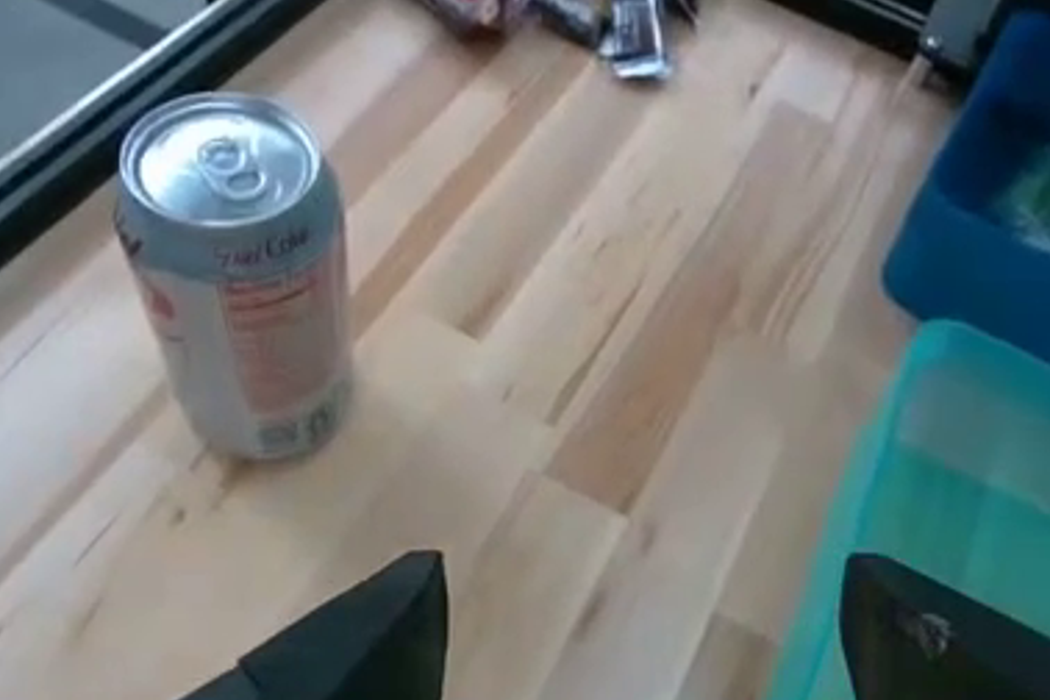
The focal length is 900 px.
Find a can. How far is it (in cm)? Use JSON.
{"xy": [229, 212], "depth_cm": 24.5}
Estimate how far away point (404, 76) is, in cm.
46.8
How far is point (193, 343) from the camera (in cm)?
27.5
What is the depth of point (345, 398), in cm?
34.0
